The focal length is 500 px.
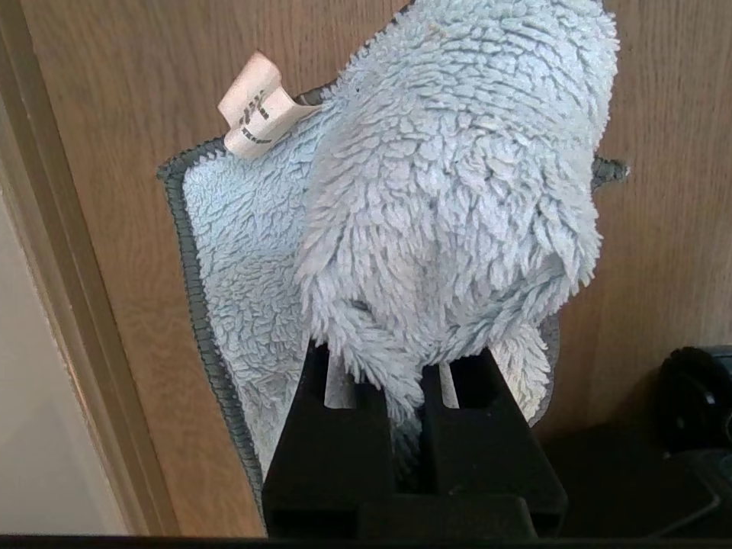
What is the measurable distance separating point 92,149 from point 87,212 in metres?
0.063

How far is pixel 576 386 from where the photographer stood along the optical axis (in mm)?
540

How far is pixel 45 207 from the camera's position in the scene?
17.54 inches

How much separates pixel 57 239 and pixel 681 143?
0.578 m

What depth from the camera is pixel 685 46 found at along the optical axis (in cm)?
42.0

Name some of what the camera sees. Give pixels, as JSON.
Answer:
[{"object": "cloth", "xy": [449, 191]}]

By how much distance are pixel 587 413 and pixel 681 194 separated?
247 mm

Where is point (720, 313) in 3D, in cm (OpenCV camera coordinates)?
(35.5, 3.9, 50.8)

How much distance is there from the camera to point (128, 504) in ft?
1.795

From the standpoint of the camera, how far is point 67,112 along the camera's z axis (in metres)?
0.441

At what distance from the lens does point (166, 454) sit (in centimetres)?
58.9

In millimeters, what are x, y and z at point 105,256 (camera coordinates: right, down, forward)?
(-266, -18, 494)

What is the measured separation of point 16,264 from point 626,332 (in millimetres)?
589

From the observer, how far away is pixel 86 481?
49.3 centimetres

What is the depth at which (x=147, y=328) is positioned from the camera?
525mm
